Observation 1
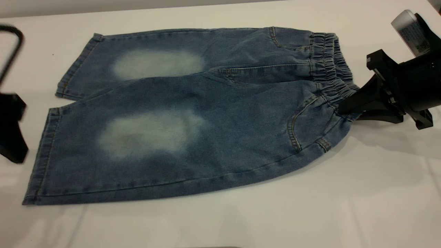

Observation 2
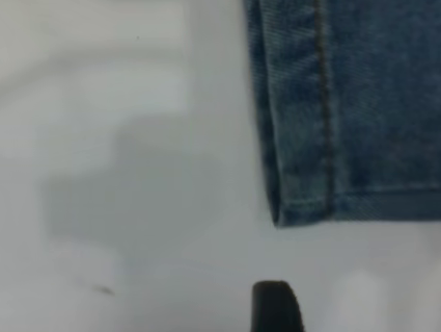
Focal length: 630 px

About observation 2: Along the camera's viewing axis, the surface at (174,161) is sixteen centimetres out.
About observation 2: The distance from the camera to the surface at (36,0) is fifteen centimetres.
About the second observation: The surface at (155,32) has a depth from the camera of sixteen centimetres.
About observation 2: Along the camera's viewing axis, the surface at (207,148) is sixteen centimetres out.
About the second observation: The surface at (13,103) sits sixteen centimetres from the camera.
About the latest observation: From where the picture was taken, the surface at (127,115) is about sixteen centimetres away.
